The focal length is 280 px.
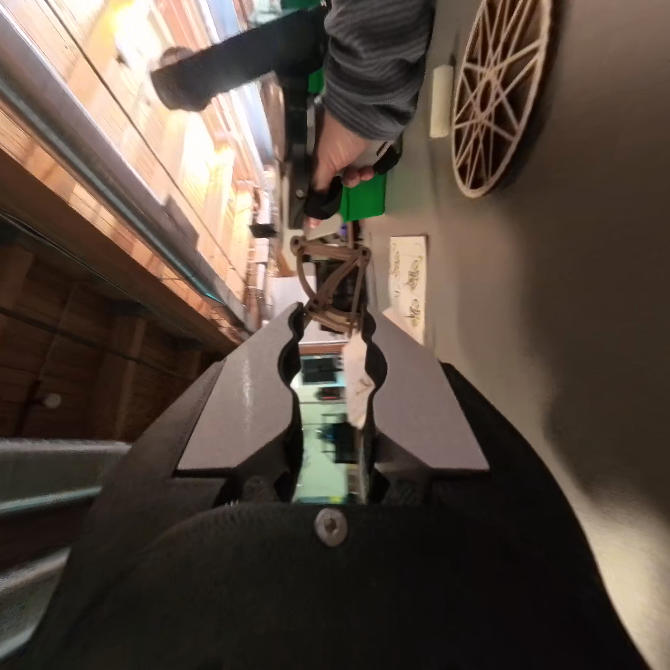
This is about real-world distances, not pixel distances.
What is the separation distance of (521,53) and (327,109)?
15.8cm

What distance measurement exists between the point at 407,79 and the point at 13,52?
111.70 inches

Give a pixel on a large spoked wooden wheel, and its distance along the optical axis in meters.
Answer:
[500, 98], 0.093 meters

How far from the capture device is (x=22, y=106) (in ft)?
5.802

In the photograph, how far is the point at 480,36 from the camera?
10.4 centimetres

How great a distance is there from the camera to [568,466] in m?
0.077

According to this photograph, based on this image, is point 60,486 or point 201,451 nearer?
point 201,451

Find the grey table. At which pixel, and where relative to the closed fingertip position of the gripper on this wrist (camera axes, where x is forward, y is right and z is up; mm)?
(598,253), offset (-88, 60, 3)

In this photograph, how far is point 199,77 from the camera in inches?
7.15

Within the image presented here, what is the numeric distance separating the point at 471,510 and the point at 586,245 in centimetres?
6.6

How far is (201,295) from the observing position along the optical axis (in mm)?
3967

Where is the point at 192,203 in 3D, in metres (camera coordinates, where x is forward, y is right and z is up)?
(4.996, -2.527, 2.335)

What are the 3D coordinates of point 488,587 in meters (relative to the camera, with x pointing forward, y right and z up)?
(0.043, 0.024, -0.039)

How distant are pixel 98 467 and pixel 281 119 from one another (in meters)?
3.098

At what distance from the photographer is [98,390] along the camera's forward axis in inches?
117.35

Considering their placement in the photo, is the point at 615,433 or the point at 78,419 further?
the point at 78,419

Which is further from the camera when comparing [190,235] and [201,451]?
[190,235]

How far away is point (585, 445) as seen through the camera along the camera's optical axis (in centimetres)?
7.1

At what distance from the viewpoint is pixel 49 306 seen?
2.572m
